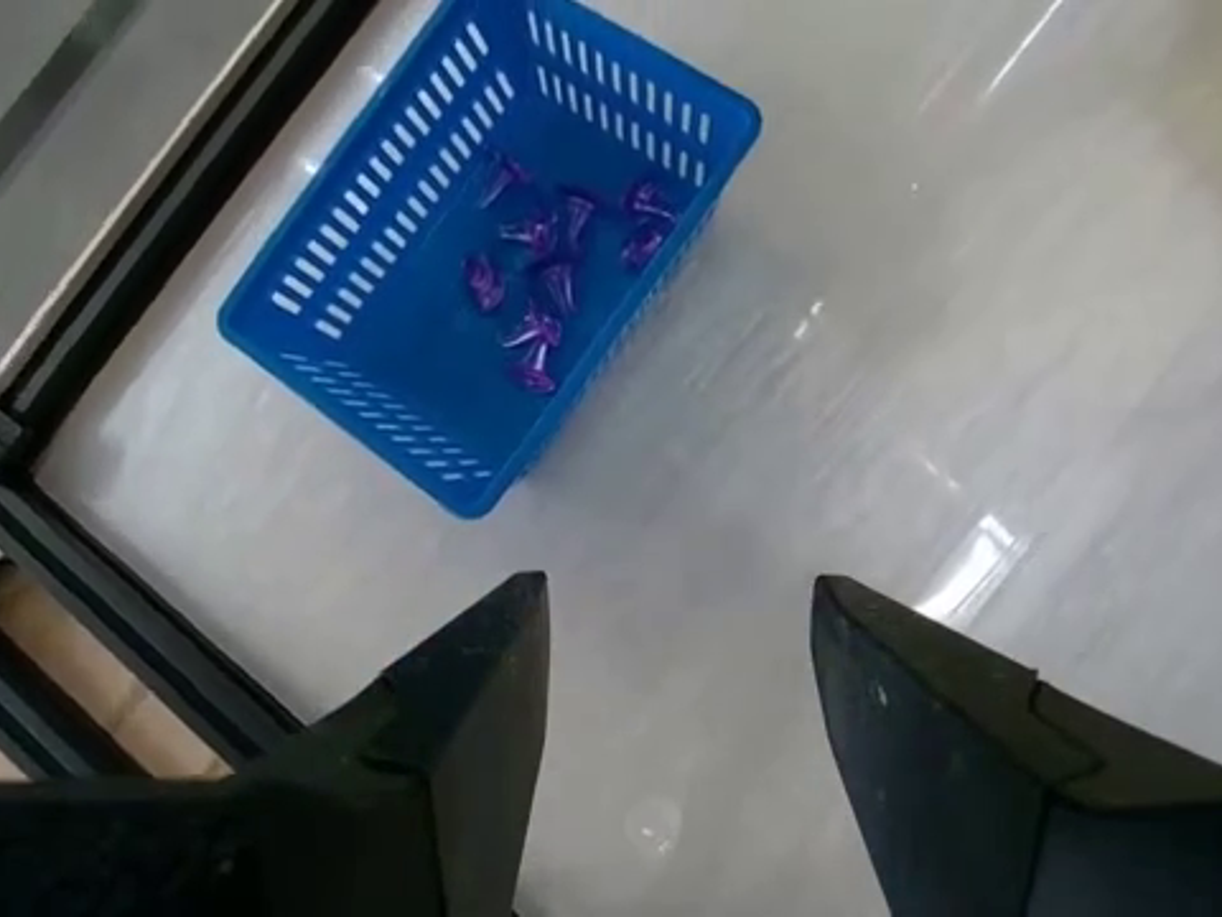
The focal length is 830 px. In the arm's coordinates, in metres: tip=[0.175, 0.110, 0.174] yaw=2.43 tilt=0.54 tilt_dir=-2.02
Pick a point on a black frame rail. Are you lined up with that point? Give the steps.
Black frame rail: pixel (70, 306)
Spot straight below the gripper: (719, 609)
Gap right in the picture: about -0.253 m
Gap up in the picture: about 0.117 m
Picture right, in the arm's axes = (cos(yaw), sin(yaw)) = (cos(2.43), sin(2.43)) = (-0.757, 0.653)
Picture up, in the arm's axes = (-sin(yaw), cos(yaw)) = (-0.653, -0.757)
Move = gap right * picture right + gap up * picture up = -0.253 * (-0.757, 0.653) + 0.117 * (-0.653, -0.757) = (0.115, -0.254) m
Goal = tip + move = (0.175, 0.110) + (0.115, -0.254) = (0.290, -0.144) m
Length of the move = sqrt(0.115^2 + (-0.254)^2) = 0.279 m
Lined up (within 0.02 m)? 0.279 >= 0.02, so no
